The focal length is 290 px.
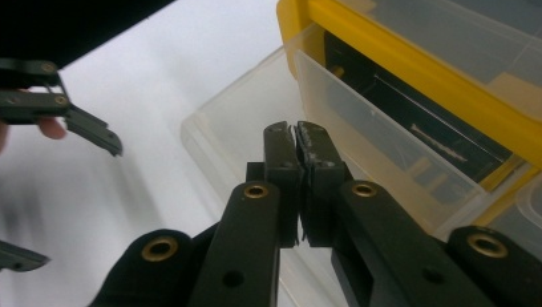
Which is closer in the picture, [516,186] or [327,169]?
[327,169]

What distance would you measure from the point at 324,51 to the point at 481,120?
106 mm

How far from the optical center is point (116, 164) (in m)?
0.279

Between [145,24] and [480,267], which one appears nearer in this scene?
[480,267]

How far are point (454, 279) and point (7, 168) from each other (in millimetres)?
406

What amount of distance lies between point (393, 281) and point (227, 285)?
29 mm

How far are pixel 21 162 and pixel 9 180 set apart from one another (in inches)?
0.79

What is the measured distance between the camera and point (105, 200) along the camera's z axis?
262 mm

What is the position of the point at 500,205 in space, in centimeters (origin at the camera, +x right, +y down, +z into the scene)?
(10.8, 2.4, 13.4)

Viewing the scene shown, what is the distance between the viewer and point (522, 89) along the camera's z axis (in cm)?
9.7

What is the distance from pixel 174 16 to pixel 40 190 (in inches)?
9.98

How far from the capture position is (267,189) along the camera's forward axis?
7.8cm

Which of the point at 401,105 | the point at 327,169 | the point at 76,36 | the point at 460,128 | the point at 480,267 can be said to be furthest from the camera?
the point at 76,36

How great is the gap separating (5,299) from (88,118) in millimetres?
178

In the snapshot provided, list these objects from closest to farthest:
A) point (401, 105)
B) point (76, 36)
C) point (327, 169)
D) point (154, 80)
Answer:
1. point (327, 169)
2. point (401, 105)
3. point (154, 80)
4. point (76, 36)

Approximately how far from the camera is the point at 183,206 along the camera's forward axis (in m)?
0.242

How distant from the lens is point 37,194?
28.1 centimetres

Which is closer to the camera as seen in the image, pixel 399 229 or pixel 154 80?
pixel 399 229

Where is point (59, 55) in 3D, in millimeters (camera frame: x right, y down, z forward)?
(-310, -144, 421)

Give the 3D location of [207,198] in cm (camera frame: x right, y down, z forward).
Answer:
(-5.3, 3.8, 24.1)

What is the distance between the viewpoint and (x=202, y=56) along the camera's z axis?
1.069 feet

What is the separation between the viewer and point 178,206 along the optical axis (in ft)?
0.799

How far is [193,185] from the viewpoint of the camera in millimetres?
250
